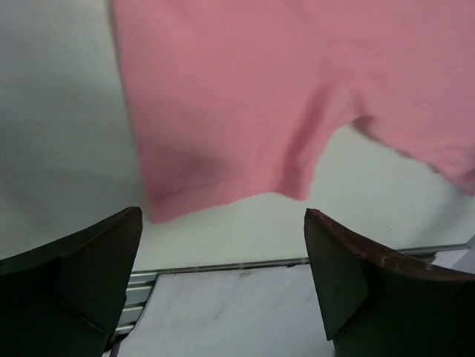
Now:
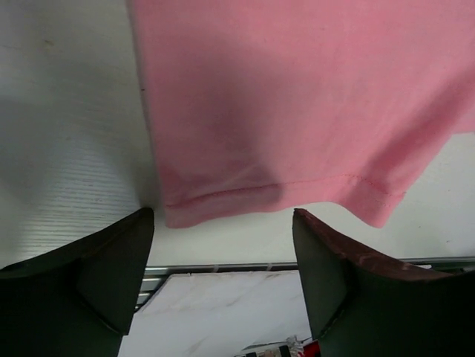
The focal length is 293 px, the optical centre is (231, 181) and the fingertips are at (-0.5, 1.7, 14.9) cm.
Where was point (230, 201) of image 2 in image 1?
[197, 195]
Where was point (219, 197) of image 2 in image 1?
[189, 192]
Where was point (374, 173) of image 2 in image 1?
[289, 163]
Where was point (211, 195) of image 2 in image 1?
[183, 191]
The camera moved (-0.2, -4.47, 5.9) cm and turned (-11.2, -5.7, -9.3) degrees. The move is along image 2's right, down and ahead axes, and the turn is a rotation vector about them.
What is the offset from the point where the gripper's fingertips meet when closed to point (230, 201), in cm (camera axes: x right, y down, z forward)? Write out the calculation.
Match in image 1: (197, 195)
Lens distortion: small
Corrected for the turn = (197, 195) rotated by (11.2, 5.7, 9.3) degrees = (229, 134)
Parallax in y = 134 − 201 = -67 px
Pixels from centre = 134 − 181 = -47 px
Depth = (focal length × move down − pixels from centre × move ahead) ÷ parallax = (293 × (-4.47) − (-47) × 5.9) ÷ (-67) = (-1309.71 − (-277.3)) ÷ (-67) = -1032.41 ÷ (-67) = 15.4 cm
Right of the camera = (x − centre x) × depth ÷ focal length = (230 − 231) × 15.4 ÷ 293 = -0.1 cm
Down from the camera = (y − centre y) × depth ÷ focal length = (201 − 181) × 15.4 ÷ 293 = 1.1 cm
From the fingertips = (right, down, depth) − fingertips = (-0.1, 1.1, 15.4) − (-0.5, 1.7, 14.9) = (0.4, -0.6, 0.5) cm
Would closing now pinch that exact spot? maybe
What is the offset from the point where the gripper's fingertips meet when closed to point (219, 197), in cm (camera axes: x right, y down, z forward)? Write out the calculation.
Match in image 1: (189, 192)
Lens distortion: small
Corrected for the turn = (189, 192) rotated by (11.2, 5.7, 9.3) degrees = (221, 130)
Parallax in y = 130 − 197 = -67 px
Pixels from centre = 130 − 181 = -51 px
Depth = (focal length × move down − pixels from centre × move ahead) ÷ parallax = (293 × (-4.47) − (-51) × 5.9) ÷ (-67) = (-1309.71 − (-300.9)) ÷ (-67) = -1008.81 ÷ (-67) = 15.1 cm
Right of the camera = (x − centre x) × depth ÷ focal length = (219 − 231) × 15.1 ÷ 293 = -0.6 cm
Down from the camera = (y − centre y) × depth ÷ focal length = (197 − 181) × 15.1 ÷ 293 = 0.8 cm
From the fingertips = (right, down, depth) − fingertips = (-0.6, 0.8, 15.1) − (-0.5, 1.7, 14.9) = (-0.1, -0.9, 0.2) cm
Would closing now pinch that exact spot? maybe
